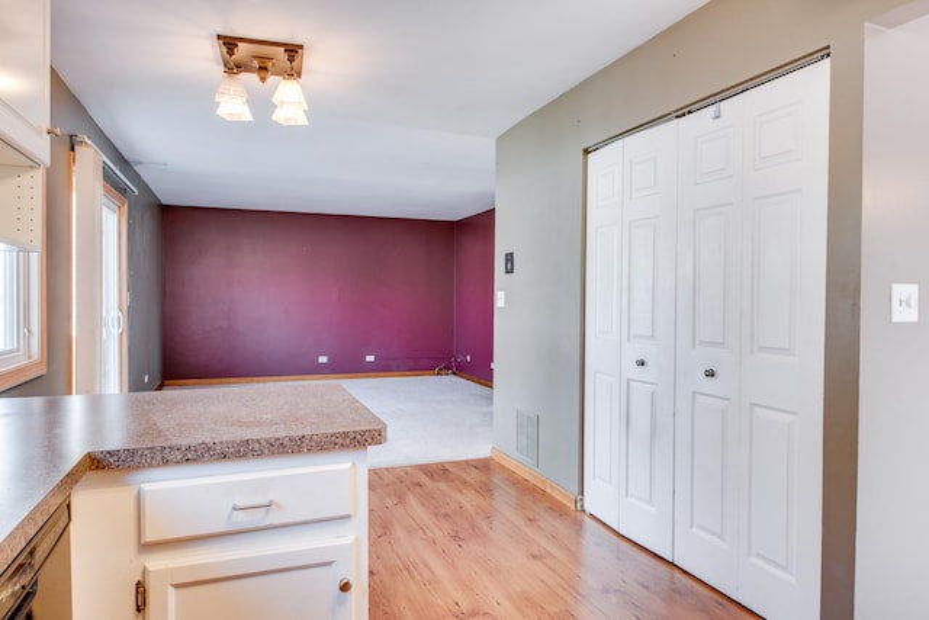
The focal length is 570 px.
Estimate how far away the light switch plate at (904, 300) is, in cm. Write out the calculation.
Edges: (904, 283), (904, 323)
Real size ≈ 11.9 cm
Size in pixels = 323 − 283 = 40 px
Depth = focal length × real size / size in pixels = 570 × 11.9 / 40 = 169.6 cm
